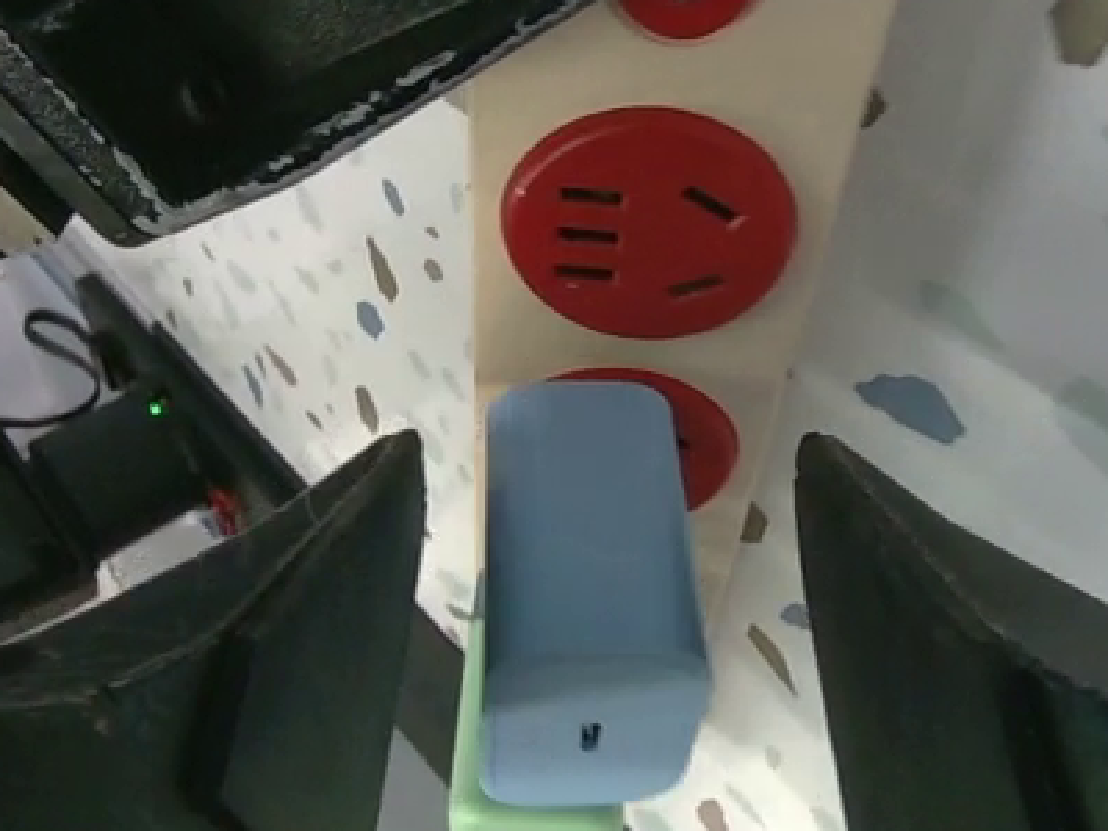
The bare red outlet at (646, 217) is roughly 3.6cm across.
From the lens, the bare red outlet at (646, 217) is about 13.3cm away.
